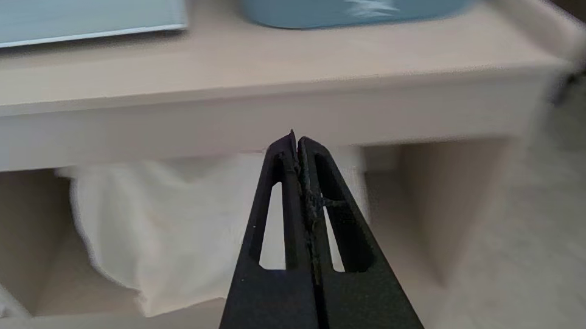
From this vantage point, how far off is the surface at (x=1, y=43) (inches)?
18.4 in
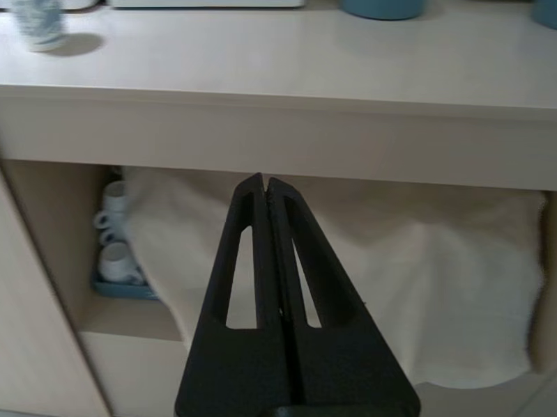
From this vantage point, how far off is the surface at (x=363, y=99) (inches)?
18.0 in
